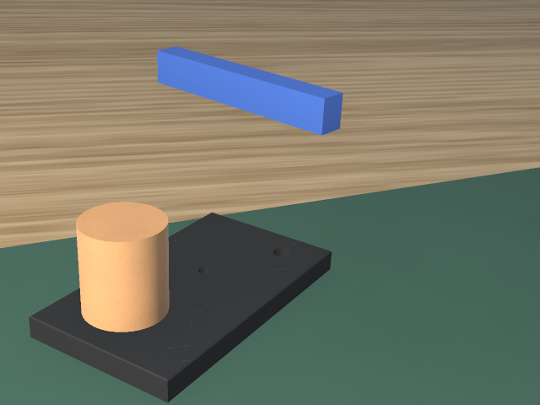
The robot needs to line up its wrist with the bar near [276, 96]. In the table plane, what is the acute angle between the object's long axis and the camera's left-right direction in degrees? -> 41
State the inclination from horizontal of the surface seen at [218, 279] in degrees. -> 0
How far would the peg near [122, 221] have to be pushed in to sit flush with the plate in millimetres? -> 36
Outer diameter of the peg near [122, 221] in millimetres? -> 32
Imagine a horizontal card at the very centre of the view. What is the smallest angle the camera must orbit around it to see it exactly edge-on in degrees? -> 25
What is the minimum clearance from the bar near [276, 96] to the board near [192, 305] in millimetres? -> 153
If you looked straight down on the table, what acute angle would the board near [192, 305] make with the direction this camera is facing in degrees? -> 31
